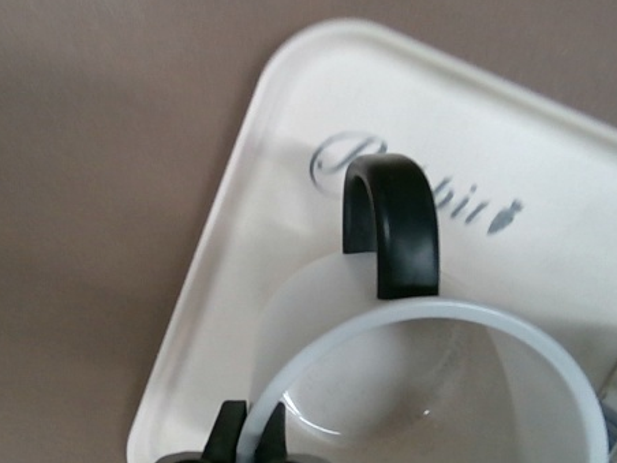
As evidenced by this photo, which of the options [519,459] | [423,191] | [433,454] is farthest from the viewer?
[433,454]

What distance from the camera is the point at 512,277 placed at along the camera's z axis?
0.223 metres

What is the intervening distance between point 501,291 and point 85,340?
0.178 m

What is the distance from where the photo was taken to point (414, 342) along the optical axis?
19.8 cm

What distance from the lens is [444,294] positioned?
0.133 metres

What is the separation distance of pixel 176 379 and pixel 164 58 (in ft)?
0.430

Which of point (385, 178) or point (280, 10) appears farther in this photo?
point (280, 10)

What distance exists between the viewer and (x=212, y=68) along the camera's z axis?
20.5cm

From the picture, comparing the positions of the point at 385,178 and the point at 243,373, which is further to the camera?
the point at 243,373

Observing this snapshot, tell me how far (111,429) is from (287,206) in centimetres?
12.8

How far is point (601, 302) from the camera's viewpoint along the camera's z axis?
0.228 m

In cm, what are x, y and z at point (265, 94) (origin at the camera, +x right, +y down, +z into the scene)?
(-1.6, -5.1, 19.9)

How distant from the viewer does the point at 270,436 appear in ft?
0.446

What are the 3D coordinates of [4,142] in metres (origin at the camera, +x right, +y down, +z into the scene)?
(-0.121, -0.035, 0.205)

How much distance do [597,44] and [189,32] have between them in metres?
0.158

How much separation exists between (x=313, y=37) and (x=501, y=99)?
77 millimetres

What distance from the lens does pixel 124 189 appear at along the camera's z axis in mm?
211

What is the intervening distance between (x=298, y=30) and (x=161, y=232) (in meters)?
0.096

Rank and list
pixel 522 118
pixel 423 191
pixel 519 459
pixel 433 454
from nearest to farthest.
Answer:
1. pixel 423 191
2. pixel 519 459
3. pixel 433 454
4. pixel 522 118

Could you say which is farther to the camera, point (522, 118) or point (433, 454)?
point (522, 118)

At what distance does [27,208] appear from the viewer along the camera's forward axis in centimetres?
21.0

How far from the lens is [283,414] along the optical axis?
0.475ft

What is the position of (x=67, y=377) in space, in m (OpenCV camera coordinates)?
(-0.106, 0.064, 0.224)
